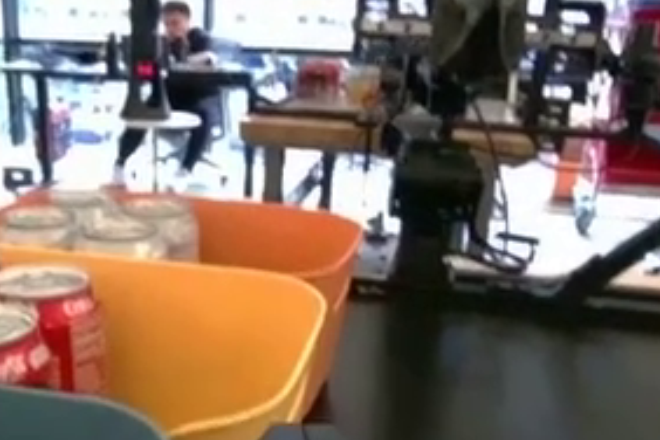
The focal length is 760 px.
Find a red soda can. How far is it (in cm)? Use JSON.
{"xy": [43, 286], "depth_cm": 40.9}
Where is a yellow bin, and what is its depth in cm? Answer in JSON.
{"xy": [214, 326], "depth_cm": 46.0}
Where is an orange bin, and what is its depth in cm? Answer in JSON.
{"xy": [260, 237], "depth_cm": 62.9}
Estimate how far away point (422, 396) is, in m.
0.546
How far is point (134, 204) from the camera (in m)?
0.573
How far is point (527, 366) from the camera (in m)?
0.592
